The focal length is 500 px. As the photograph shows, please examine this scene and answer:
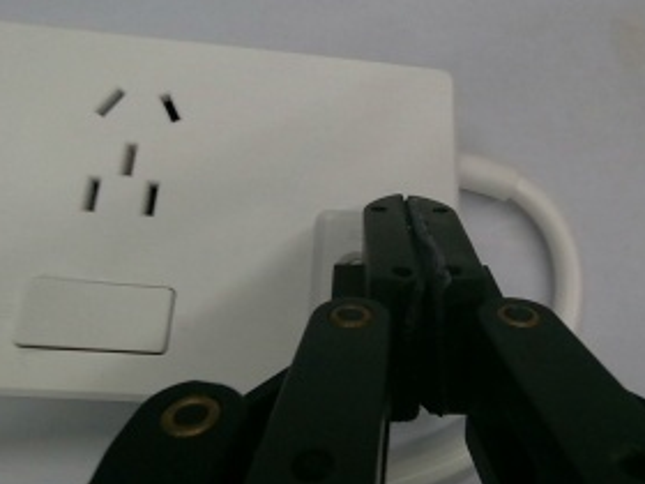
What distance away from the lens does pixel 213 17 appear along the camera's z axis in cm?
15.8

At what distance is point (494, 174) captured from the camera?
0.132m

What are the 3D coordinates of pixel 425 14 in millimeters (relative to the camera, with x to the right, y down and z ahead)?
(34, -74, 160)

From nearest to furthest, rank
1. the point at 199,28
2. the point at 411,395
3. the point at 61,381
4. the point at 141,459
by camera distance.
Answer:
the point at 141,459 → the point at 411,395 → the point at 61,381 → the point at 199,28

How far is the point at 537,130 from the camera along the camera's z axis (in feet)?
0.488

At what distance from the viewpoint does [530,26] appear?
160 mm

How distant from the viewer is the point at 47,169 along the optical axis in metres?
0.117

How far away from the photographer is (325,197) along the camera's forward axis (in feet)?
0.379

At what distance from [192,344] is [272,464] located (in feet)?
0.193

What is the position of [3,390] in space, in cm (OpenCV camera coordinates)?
(-6.2, 2.9, 10.4)

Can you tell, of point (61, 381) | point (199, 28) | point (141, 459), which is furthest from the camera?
point (199, 28)

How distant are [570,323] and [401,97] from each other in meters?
0.073

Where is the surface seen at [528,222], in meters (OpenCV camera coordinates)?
(0.059, -0.006, 0.138)

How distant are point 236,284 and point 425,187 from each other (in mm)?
48

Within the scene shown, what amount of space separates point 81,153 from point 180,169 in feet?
0.073

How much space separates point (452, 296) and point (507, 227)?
7.1 cm

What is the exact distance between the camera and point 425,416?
0.400ft

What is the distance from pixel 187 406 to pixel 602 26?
17.6 cm

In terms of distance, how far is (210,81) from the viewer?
0.406ft

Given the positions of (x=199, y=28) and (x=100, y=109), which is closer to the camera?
(x=100, y=109)

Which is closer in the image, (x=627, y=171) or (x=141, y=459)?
(x=141, y=459)

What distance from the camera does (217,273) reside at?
0.110 m

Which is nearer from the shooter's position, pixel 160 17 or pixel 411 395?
pixel 411 395
